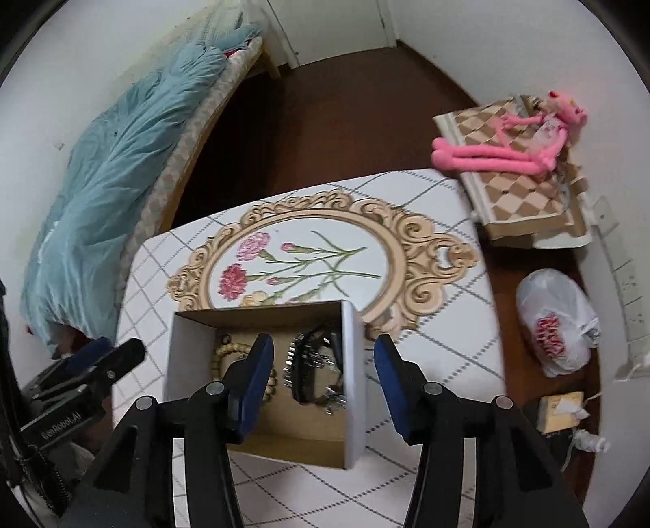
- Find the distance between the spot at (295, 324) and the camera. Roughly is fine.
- That's 23cm.
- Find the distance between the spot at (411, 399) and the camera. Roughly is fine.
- That's 7cm.
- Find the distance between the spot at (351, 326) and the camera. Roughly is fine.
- That's 16cm.
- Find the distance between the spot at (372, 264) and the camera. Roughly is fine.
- That's 25cm.
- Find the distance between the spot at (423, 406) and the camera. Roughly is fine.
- That's 7cm.
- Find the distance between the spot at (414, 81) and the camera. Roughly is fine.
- That's 105cm.
